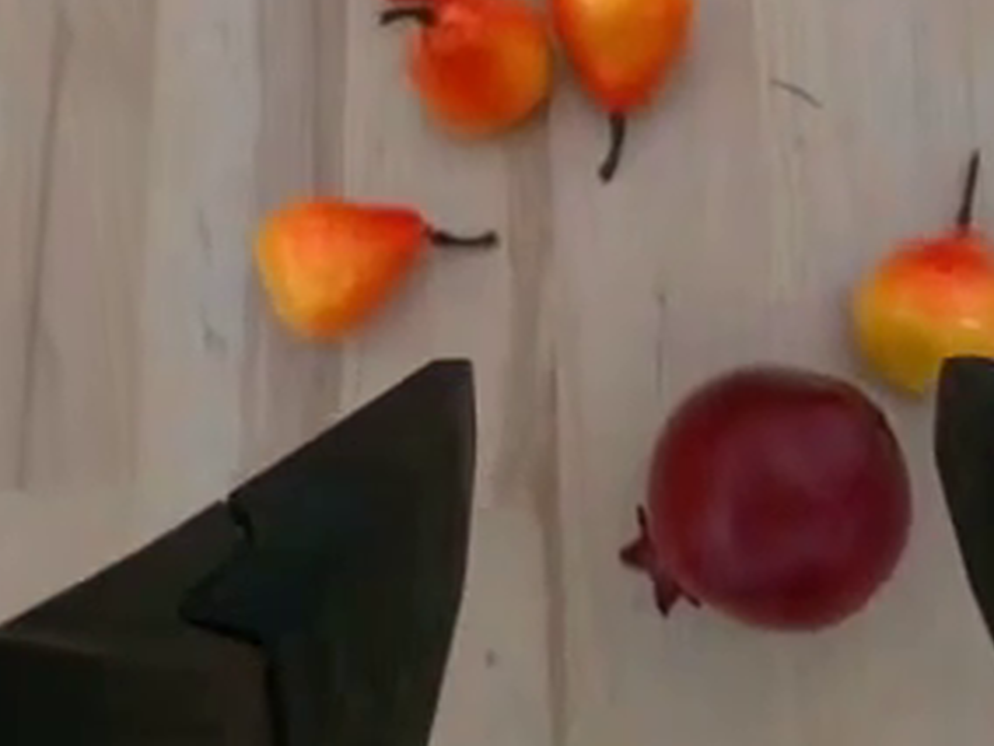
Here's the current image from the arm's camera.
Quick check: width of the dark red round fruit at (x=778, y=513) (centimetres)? 4.4 cm
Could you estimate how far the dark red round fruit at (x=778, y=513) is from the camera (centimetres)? 19.1 cm
